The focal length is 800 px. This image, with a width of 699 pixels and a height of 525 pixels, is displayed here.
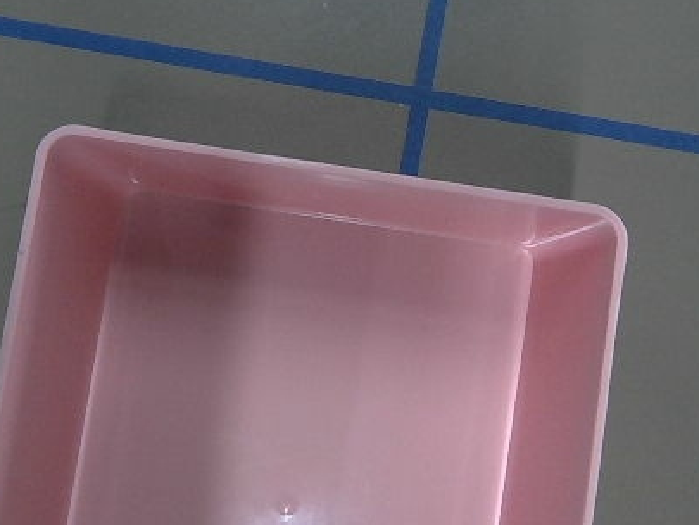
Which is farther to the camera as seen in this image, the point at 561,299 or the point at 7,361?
the point at 561,299

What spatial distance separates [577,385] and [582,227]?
0.069 meters

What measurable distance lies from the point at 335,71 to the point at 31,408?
22.8 cm

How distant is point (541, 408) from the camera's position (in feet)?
1.272

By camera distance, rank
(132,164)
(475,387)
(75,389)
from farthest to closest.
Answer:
(475,387)
(75,389)
(132,164)

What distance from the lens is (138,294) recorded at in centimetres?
41.8

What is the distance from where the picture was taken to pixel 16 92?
42.4cm

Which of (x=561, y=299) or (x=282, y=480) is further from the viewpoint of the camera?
(x=282, y=480)

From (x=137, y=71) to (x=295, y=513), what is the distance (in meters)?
0.249

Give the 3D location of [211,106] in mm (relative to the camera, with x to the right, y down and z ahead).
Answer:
(-74, -84, 427)

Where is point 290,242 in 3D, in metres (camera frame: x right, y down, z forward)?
(-0.031, -0.011, 0.422)

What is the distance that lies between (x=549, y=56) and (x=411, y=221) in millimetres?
122

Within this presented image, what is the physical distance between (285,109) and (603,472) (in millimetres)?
256

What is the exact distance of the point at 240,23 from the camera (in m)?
0.430

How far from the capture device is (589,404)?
1.092 ft

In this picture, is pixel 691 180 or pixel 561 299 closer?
pixel 561 299

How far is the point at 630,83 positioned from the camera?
0.436 m

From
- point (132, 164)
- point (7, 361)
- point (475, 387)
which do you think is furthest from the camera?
point (475, 387)

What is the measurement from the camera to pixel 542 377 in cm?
39.2

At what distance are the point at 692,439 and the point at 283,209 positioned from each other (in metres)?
0.248

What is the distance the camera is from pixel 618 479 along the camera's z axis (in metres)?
0.425

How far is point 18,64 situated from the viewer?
0.425 meters

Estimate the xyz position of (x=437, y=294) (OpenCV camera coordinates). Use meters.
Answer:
(0.047, 0.017, 0.424)
